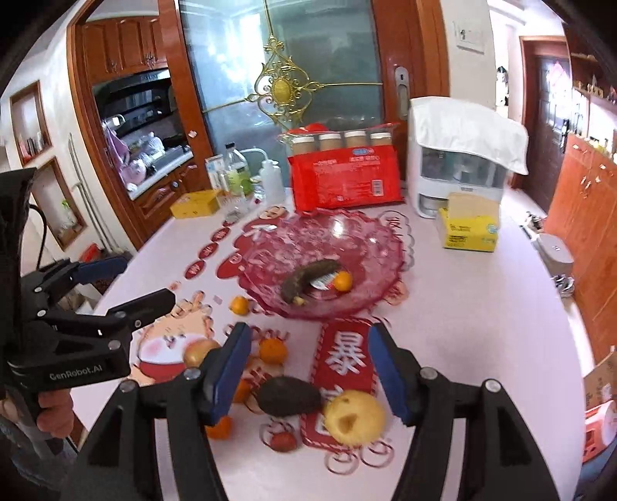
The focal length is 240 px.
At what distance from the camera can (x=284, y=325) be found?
37.6 cm

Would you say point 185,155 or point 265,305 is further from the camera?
point 185,155

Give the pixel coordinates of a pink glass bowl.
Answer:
(370,247)

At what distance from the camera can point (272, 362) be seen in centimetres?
31.1

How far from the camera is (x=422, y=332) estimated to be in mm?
327

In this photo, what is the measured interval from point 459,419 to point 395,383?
270 millimetres

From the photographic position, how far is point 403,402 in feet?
0.223

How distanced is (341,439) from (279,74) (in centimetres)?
82.7

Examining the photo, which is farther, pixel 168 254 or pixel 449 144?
pixel 168 254

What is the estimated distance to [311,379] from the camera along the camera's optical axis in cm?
30.3

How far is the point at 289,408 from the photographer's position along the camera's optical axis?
0.244m

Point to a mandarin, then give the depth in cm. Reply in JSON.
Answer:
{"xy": [342, 281], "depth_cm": 39.1}

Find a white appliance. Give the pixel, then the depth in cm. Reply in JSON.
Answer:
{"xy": [455, 166], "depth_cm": 42.0}

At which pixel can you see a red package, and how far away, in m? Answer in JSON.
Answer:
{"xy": [347, 185], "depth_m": 0.554}

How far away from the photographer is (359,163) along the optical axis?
0.531 metres

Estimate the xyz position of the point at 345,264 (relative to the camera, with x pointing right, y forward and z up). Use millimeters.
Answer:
(69, 455, 1)

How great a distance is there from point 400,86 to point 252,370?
29.34 inches

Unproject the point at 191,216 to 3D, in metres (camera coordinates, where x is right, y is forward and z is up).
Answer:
(-0.398, 0.714, 0.164)

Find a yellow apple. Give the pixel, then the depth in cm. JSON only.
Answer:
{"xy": [353, 418], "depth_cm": 21.1}

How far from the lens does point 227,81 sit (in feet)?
1.825

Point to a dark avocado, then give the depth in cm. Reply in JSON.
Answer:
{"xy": [289, 396], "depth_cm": 24.7}

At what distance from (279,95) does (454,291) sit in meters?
0.690

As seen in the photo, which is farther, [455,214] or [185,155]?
[185,155]
